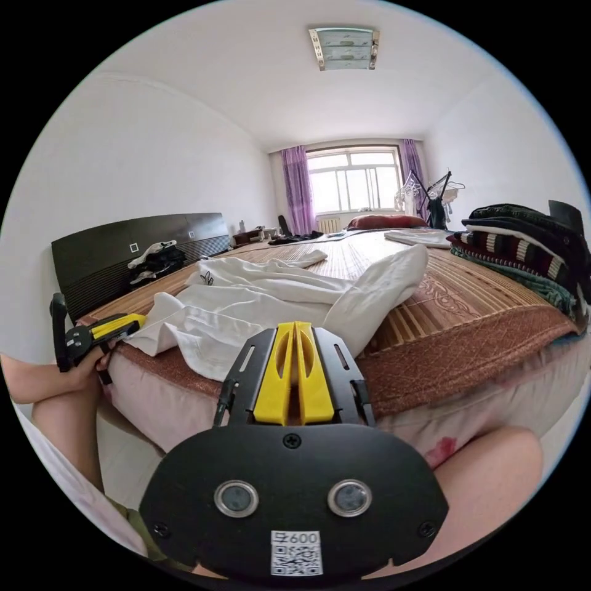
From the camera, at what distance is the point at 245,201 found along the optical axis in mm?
3172

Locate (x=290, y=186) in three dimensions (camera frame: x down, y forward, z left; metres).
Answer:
(-3.299, 4.234, 0.118)

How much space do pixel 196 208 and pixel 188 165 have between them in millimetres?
669

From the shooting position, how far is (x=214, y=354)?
0.731 ft

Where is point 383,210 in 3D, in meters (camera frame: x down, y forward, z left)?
(-2.619, 4.093, -2.465)

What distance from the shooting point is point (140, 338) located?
0.29 meters

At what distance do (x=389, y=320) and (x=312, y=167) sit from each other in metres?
5.56

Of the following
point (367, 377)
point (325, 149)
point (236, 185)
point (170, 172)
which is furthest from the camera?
point (325, 149)

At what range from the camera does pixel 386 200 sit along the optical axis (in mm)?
3989

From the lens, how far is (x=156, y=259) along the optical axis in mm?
1044

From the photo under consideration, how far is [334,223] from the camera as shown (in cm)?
462.0

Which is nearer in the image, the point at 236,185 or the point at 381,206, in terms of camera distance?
the point at 236,185

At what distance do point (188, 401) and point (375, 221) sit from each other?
72.87 inches

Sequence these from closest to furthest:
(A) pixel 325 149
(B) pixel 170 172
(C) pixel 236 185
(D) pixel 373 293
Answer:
(D) pixel 373 293
(B) pixel 170 172
(C) pixel 236 185
(A) pixel 325 149

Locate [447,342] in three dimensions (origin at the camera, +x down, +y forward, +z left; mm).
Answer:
(38, 131, -151)

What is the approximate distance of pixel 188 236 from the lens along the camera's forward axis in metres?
1.82

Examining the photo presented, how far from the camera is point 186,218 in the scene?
1.82 meters

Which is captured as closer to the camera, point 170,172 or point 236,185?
point 170,172

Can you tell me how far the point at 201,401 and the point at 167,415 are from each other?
5.9 cm

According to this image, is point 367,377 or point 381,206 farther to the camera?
point 381,206

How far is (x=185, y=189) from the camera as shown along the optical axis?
173.2 cm

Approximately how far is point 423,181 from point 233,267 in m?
5.42

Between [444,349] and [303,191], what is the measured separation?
520.5cm
